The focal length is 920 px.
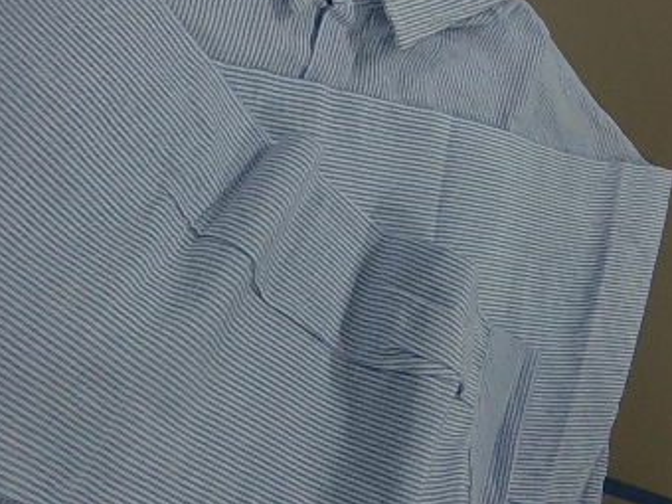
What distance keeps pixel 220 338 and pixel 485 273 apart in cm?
16.6

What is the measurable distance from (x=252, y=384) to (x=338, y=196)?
0.096m

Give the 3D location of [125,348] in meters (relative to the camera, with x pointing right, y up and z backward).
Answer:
(-0.081, -0.037, -0.353)

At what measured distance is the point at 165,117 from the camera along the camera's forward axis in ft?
1.202

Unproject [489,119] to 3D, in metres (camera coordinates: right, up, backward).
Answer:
(0.083, 0.072, -0.496)

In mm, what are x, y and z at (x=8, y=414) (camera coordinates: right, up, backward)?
(-116, -58, -327)

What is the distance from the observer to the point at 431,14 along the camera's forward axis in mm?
455

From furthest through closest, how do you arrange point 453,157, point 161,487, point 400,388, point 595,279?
point 595,279, point 453,157, point 400,388, point 161,487

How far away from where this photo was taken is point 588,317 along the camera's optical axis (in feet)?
1.750

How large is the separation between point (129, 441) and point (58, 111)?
0.130 metres

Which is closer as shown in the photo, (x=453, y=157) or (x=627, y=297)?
(x=453, y=157)

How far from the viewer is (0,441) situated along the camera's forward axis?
1.071ft

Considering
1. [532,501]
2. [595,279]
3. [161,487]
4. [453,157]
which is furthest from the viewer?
[595,279]

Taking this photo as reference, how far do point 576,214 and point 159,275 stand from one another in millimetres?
274

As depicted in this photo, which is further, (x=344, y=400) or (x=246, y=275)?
(x=344, y=400)

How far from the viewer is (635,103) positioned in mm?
583

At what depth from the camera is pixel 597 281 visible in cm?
54.0

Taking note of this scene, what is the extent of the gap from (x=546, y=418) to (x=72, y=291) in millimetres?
288

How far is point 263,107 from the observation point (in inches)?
15.73

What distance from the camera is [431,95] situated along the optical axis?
47.0 cm

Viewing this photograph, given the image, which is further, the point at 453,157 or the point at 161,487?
the point at 453,157

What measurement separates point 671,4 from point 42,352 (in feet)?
1.563

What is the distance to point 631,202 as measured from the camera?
0.563 m
